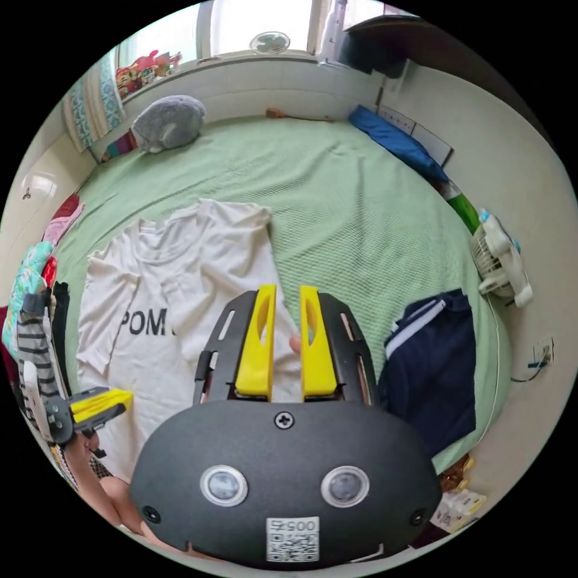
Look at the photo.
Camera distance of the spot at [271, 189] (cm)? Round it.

About 36 cm

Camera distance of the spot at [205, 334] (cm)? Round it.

About 23 cm

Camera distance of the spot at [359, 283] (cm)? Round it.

About 28 cm

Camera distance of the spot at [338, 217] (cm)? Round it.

About 33 cm

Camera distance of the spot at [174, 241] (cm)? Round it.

About 29 cm

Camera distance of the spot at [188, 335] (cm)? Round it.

About 23 cm

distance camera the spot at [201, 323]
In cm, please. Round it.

About 24 cm

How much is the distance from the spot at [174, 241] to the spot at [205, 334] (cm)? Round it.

About 21 cm

